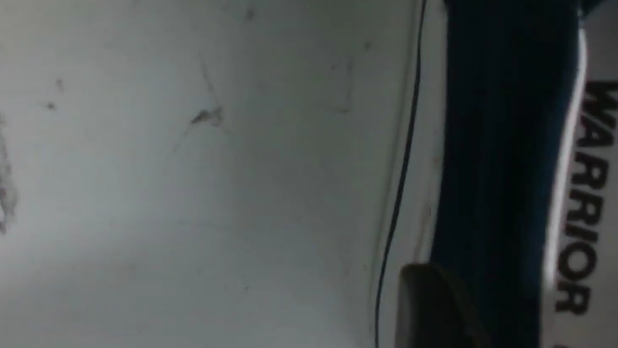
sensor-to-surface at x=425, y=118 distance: 18.0 centimeters
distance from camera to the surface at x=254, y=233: 17.6 centimeters
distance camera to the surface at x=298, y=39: 16.8 centimeters
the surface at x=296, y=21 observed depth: 16.7 centimeters
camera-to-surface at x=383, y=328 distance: 19.1 centimeters
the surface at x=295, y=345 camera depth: 18.5 centimeters
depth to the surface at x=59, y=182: 16.0 centimeters
